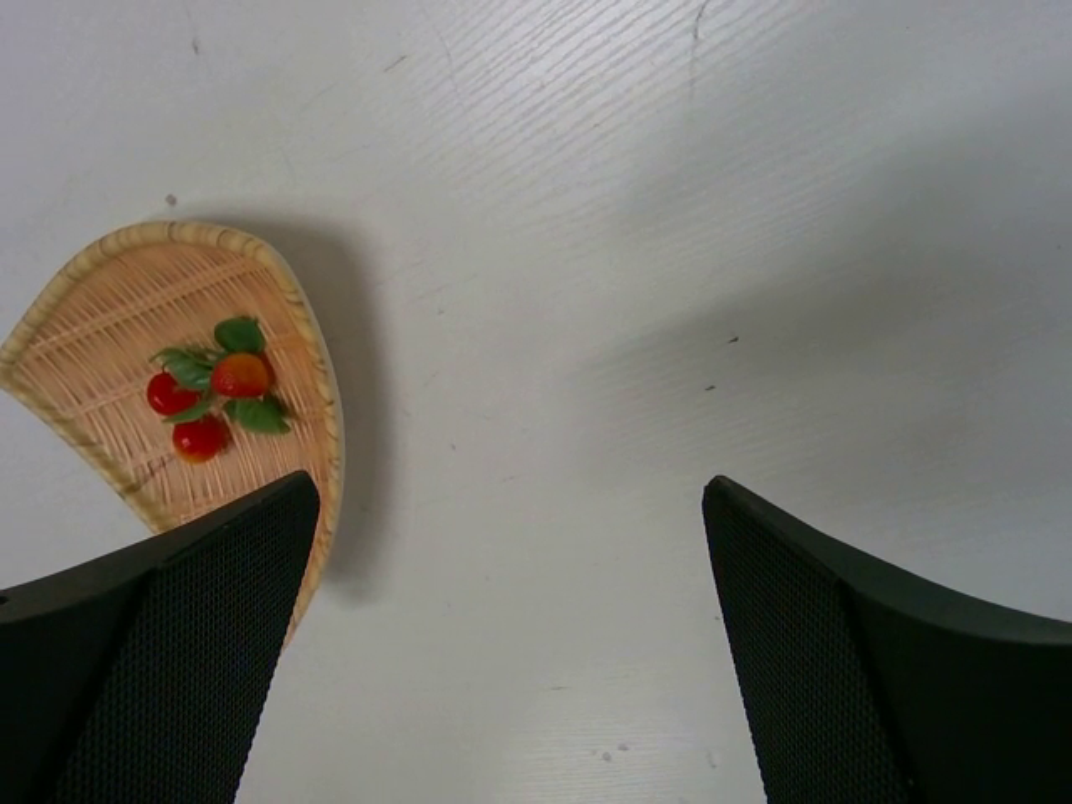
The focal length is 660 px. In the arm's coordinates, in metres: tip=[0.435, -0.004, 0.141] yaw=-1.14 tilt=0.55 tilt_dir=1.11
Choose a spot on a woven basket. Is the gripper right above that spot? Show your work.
Woven basket: at (151, 288)
Where the gripper would land: (641, 317)
Offset right in the image ≈ -0.242 m
Offset up in the image ≈ -0.010 m (measured in the arm's xy plane; from this camera angle, the point appears above the landing spot)
Image right, in the arm's axes = (cos(yaw), sin(yaw)) = (cos(-1.14), sin(-1.14)) = (0.418, -0.909)
Image up, in the arm's axes = (-sin(yaw), cos(yaw)) = (0.909, 0.418)
Move = offset right · image right + offset up · image up = -0.242 · (0.418, -0.909) + (-0.010) · (0.909, 0.418) = (-0.110, 0.216) m
Goal = tip + move = (0.435, -0.004) + (-0.110, 0.216) = (0.325, 0.212) m
Distance to move = √((-0.110)² + 0.216²) = 0.242 m
Lined up (within 0.02 m)? 0.242 ≥ 0.02, so no
